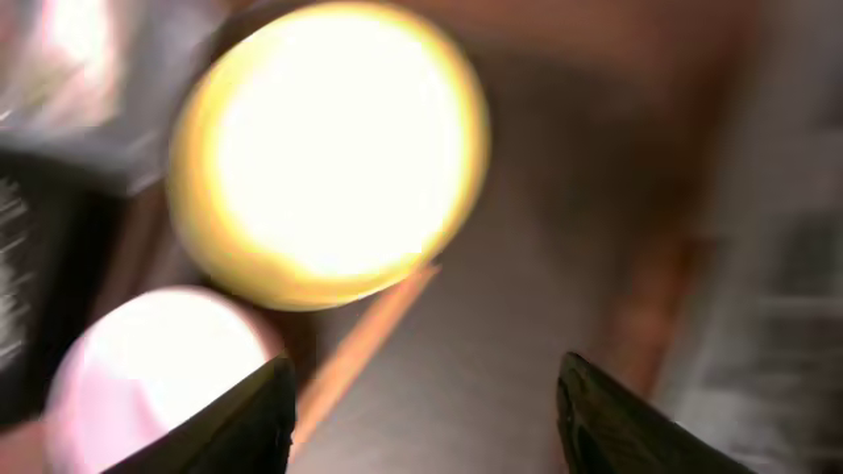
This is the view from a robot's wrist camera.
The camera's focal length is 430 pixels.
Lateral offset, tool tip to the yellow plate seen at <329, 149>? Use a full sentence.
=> Measured sideways from the fingers, the position of the yellow plate seen at <329, 149> is 0.058 metres left.
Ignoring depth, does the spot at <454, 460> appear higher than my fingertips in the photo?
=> No.
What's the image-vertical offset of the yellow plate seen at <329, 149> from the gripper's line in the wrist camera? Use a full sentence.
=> Measured in the wrist cam image, the yellow plate seen at <329, 149>'s vertical distance from the end effector's aim line is 0.007 metres up.
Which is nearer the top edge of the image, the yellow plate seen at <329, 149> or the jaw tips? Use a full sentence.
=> The yellow plate seen at <329, 149> is nearer the top of the image than the jaw tips.
